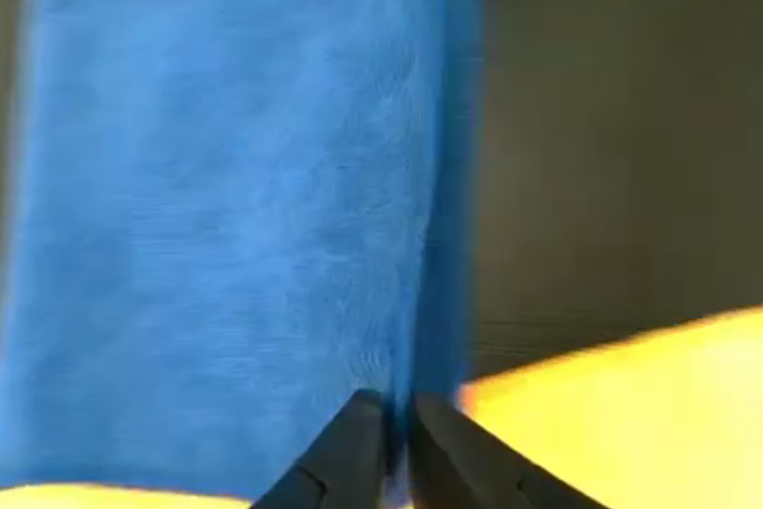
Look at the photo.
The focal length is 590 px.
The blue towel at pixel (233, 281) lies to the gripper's left.
